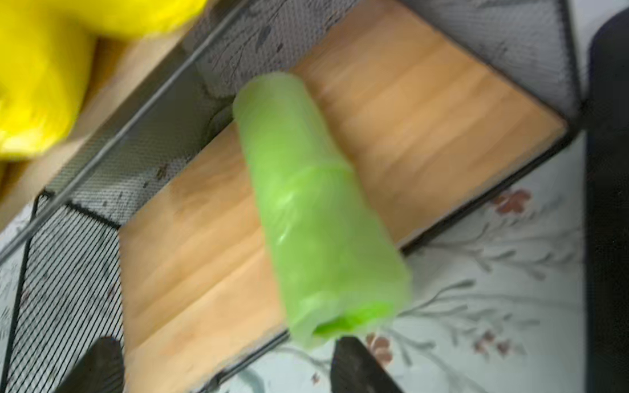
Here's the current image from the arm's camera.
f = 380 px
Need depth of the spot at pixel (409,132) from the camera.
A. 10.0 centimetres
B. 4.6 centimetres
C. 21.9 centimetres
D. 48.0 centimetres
C. 21.9 centimetres
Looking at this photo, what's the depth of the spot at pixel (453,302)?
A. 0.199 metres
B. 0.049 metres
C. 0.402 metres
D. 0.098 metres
A. 0.199 metres
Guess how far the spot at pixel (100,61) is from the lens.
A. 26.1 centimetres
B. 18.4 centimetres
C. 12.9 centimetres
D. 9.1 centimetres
D. 9.1 centimetres
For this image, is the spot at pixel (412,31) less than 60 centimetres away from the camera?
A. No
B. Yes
B. Yes
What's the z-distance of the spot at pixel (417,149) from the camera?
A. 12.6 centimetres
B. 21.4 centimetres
B. 21.4 centimetres
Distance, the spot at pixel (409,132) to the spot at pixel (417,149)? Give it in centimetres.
1.1 centimetres
